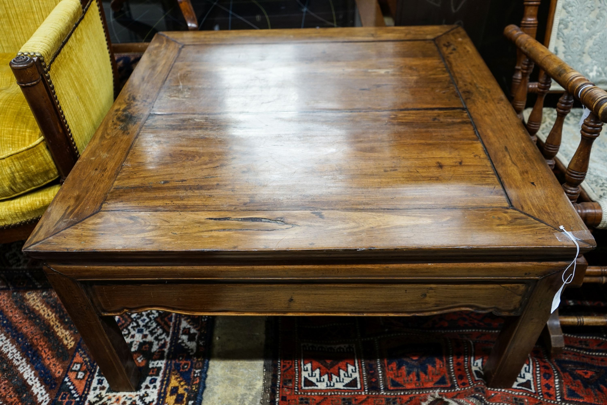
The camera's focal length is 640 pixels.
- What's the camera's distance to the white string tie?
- around 104.9 cm
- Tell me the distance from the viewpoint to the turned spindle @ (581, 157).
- around 115.3 cm
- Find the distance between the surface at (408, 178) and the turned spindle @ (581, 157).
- around 32.0 cm
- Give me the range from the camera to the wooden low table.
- around 112.6 cm
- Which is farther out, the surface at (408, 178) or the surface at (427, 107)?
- the surface at (427, 107)
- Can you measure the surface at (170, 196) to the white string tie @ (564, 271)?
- around 68.1 cm
